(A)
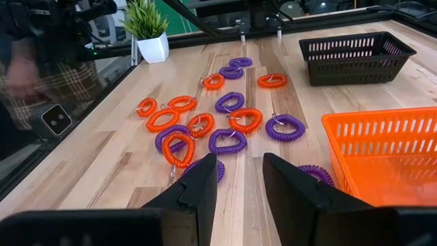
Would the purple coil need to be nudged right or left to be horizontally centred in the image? left
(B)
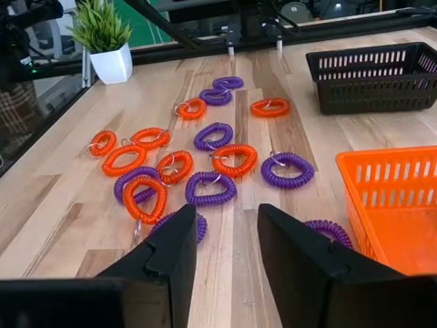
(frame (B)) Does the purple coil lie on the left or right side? right
